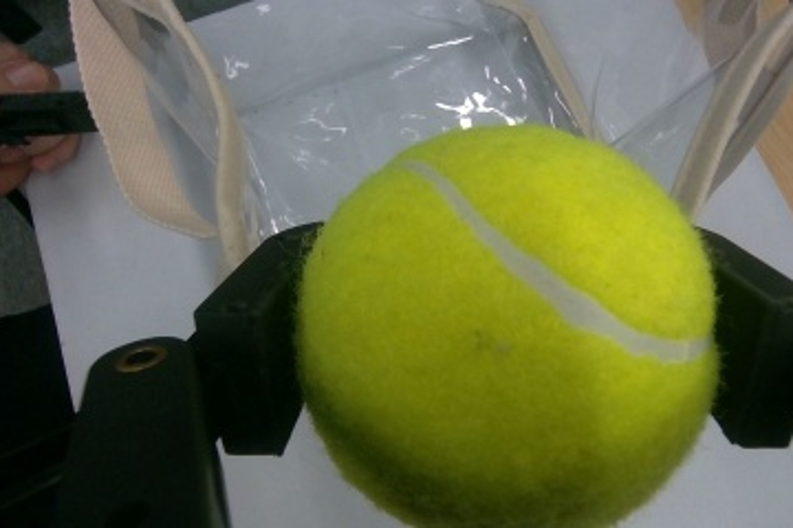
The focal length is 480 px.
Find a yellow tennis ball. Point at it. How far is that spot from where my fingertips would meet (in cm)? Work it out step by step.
Where the fingertips would meet: pixel (493, 291), depth ≈ 11.2 cm
Yellow tennis ball: pixel (507, 331), depth ≈ 6.2 cm
Ahead = object depth − fingertip depth = 6.2 − 11.2 = -5.0 cm
Right of the fingertips ≈ -0.2 cm
Down from the fingertips ≈ 0.2 cm
Distance = √(ahead² + right² + down²) = √((-5.0)² + (-0.2)² + 0.2²) = 5.0 cm
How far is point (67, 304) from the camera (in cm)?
33.2
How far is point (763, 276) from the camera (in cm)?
8.0
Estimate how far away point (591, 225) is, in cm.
6.6
